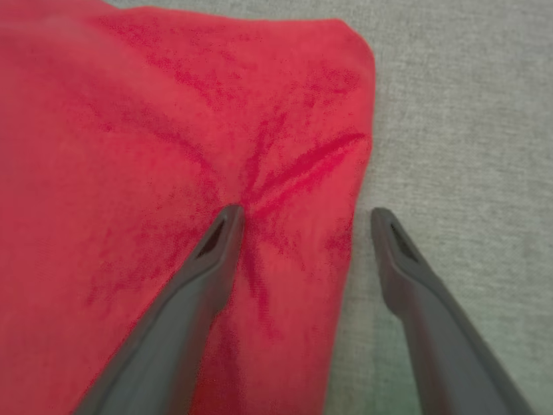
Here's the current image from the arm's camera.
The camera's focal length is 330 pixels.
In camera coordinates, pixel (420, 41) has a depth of thirteen centimetres.
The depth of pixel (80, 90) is twelve centimetres.
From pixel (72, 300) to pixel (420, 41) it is sixteen centimetres.
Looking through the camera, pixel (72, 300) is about eleven centimetres away.
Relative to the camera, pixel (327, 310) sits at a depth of ten centimetres.
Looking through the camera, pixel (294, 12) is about fourteen centimetres away.
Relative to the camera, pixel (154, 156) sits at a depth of twelve centimetres.
